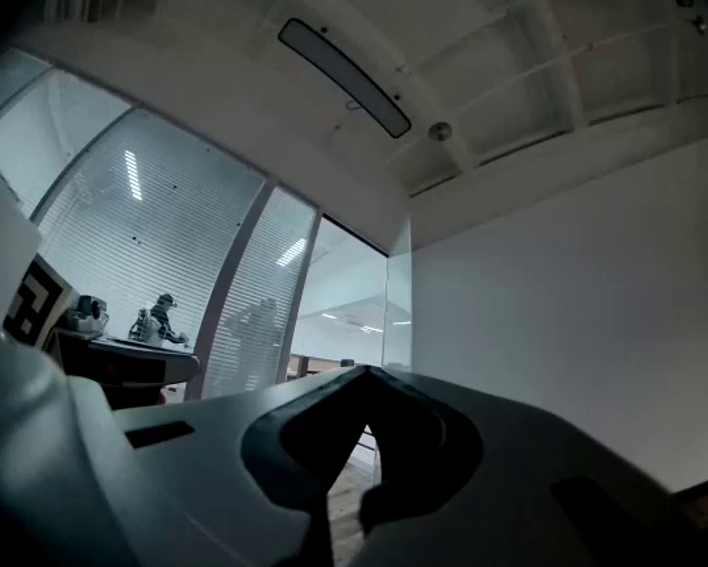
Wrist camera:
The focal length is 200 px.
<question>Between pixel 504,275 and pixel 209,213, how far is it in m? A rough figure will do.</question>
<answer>Approx. 2.1 meters.</answer>
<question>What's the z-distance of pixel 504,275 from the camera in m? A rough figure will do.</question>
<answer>Approx. 1.4 meters.</answer>
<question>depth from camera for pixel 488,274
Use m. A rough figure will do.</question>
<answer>Approx. 1.5 meters.</answer>
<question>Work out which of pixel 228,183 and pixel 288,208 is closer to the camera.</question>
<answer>Pixel 228,183.</answer>
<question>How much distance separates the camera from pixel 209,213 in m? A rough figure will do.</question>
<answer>Approx. 1.0 meters.</answer>
